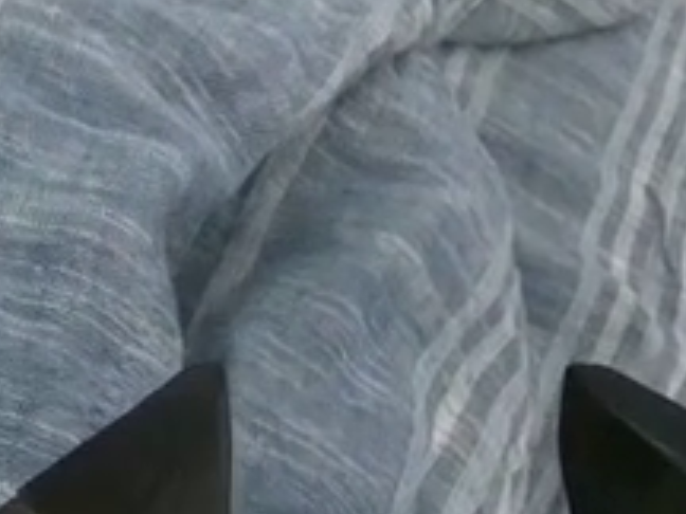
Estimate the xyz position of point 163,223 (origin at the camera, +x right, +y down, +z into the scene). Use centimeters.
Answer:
(-3.3, -0.6, 18.8)

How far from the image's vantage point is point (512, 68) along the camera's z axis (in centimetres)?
50.8

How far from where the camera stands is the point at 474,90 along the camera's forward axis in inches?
19.23

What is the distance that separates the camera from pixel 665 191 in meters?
0.505

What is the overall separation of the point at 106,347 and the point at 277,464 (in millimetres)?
51

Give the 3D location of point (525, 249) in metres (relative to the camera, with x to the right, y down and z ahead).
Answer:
(0.077, -0.003, 0.441)

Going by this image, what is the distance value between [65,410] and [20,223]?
33 mm

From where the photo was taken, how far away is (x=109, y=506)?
0.238 feet

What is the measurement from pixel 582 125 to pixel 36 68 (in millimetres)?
365

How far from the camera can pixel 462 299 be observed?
0.264 m

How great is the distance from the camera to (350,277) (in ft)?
0.780

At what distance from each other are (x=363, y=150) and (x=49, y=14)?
0.328 feet

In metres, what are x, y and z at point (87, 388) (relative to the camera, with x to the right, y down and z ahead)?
(-0.039, 0.020, 0.156)

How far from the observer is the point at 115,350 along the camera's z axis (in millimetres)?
162

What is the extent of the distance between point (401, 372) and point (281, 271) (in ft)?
0.117

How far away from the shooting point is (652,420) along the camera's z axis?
0.090 meters

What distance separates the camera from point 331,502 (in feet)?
0.661

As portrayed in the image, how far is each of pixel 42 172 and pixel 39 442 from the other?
0.049 metres
